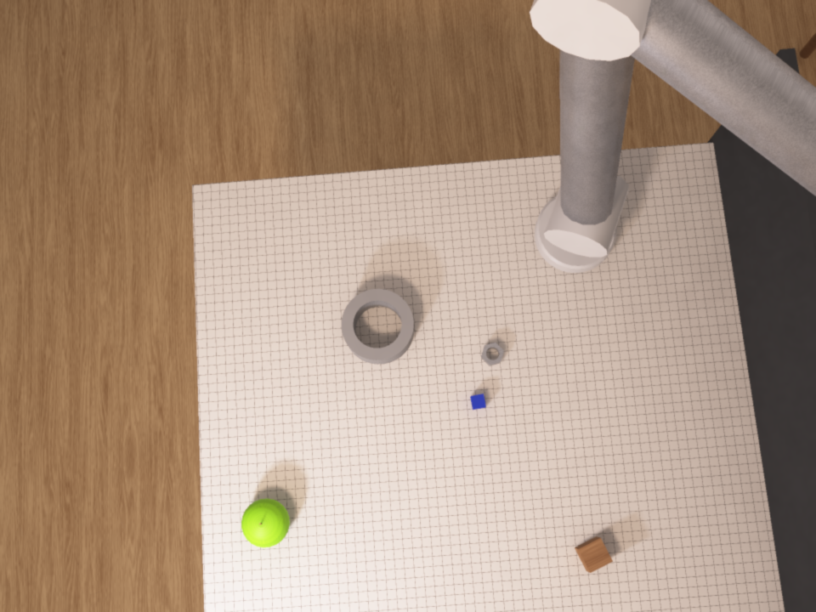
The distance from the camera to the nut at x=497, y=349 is 144 centimetres.
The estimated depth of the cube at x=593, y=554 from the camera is 135 centimetres.
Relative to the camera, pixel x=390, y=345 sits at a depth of 141 centimetres.
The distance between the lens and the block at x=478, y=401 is 142 centimetres.
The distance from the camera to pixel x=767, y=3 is 249 centimetres.
